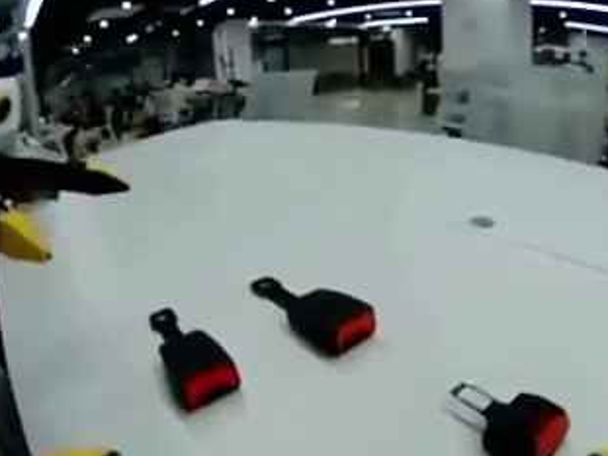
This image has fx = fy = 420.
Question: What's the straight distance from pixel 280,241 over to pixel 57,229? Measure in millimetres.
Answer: 493

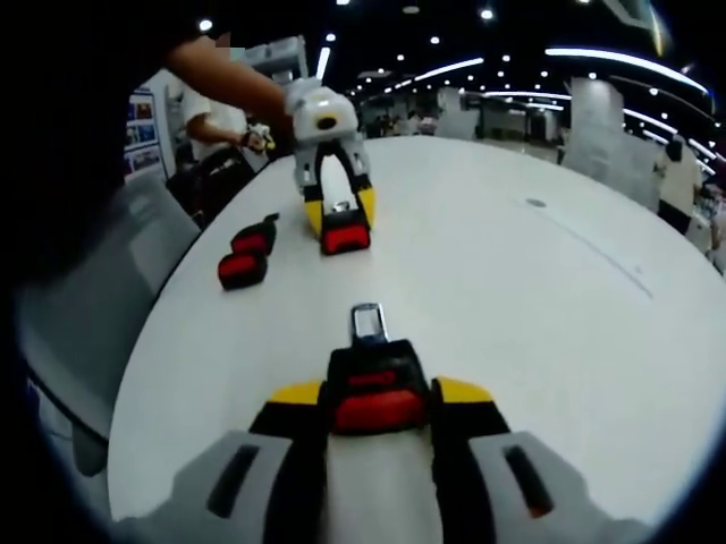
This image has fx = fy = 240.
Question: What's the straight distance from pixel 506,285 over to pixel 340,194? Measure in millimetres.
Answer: 346

